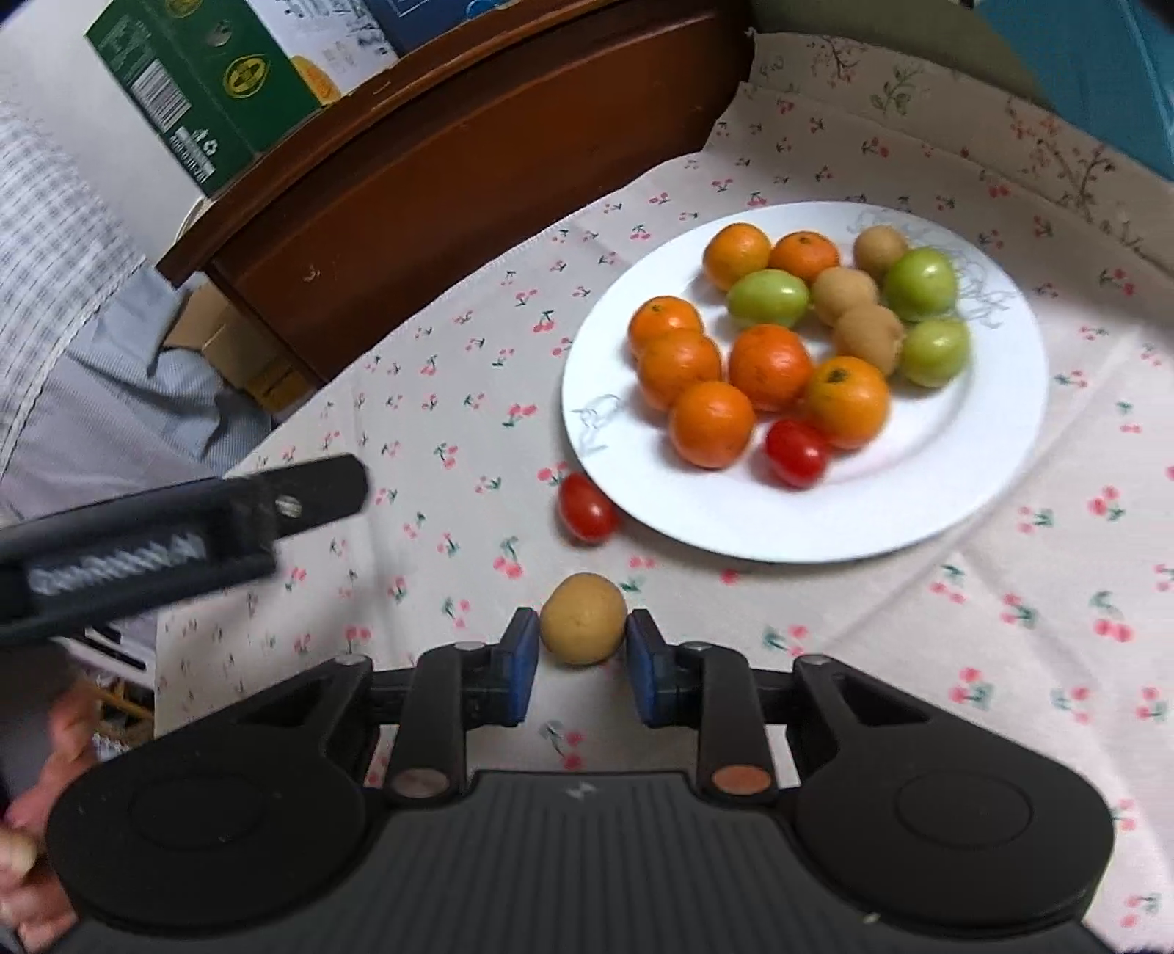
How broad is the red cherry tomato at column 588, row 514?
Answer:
approximately 2 centimeters
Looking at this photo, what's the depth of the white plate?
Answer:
approximately 15 centimeters
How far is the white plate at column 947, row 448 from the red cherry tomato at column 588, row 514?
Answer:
approximately 13 centimeters
